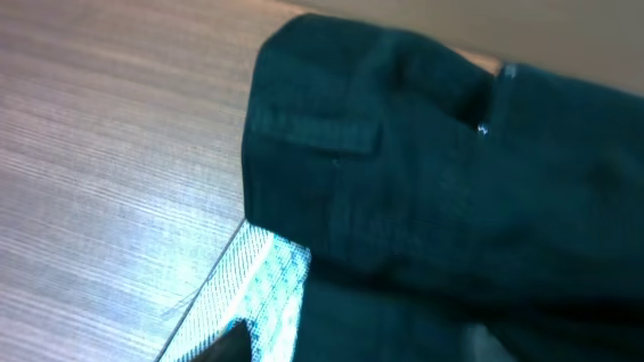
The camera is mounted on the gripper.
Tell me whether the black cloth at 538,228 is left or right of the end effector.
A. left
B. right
B
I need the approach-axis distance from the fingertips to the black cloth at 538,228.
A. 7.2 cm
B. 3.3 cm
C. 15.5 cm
A
